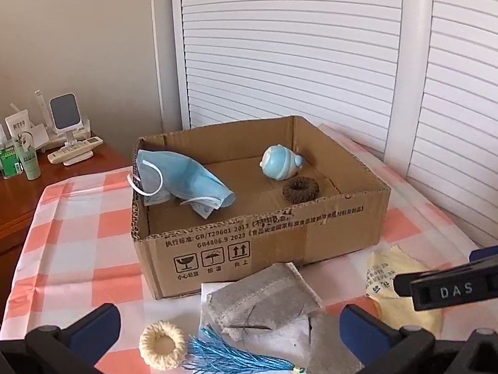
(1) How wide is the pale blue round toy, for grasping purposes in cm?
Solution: Maybe 5.0 centimeters.
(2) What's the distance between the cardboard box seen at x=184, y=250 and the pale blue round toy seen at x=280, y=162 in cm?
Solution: Just about 20.8 centimeters.
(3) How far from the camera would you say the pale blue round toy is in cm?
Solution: The pale blue round toy sits about 43.6 centimeters away.
